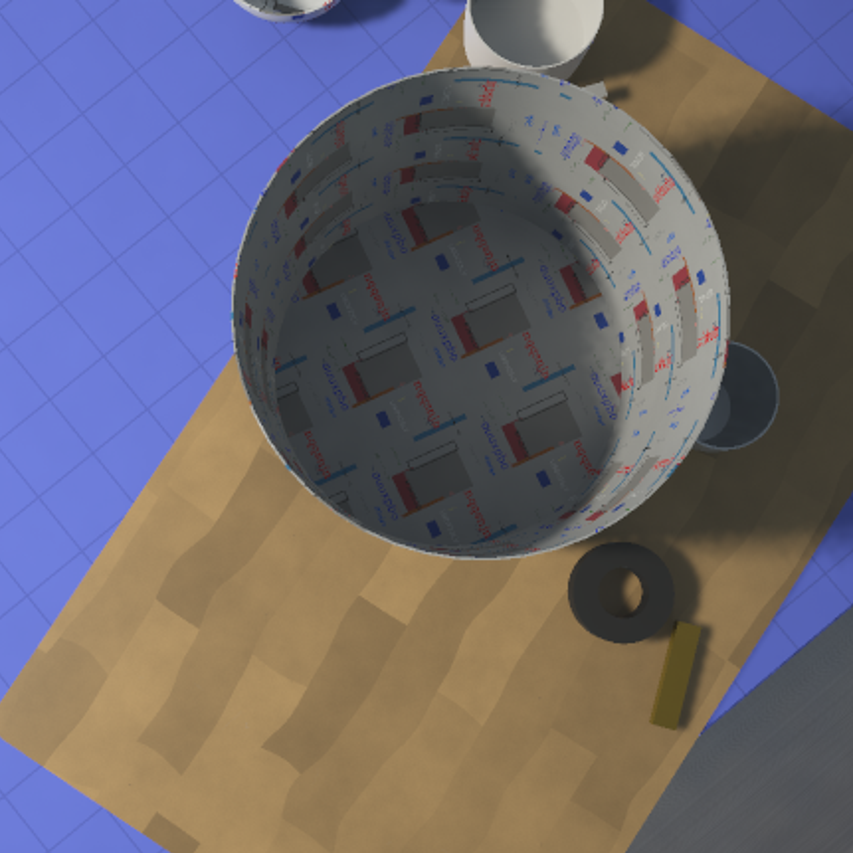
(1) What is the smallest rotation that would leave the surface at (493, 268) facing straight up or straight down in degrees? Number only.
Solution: 0
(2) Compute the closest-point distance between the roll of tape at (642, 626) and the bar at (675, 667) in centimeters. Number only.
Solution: 0.9
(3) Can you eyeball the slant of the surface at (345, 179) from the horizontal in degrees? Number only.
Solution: 88
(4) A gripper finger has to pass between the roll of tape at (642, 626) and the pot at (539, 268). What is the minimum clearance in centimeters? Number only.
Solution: 3.2
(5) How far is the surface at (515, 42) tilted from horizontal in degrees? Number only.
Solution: 0
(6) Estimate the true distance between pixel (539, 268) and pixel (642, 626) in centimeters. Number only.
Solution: 23.8
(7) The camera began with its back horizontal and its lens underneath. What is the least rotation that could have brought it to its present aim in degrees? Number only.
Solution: 7
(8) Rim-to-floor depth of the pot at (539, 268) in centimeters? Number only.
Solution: 19.5
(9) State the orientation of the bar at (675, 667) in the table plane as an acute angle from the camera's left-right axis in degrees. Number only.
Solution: 75
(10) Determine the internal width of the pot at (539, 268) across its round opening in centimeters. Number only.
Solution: 23.7
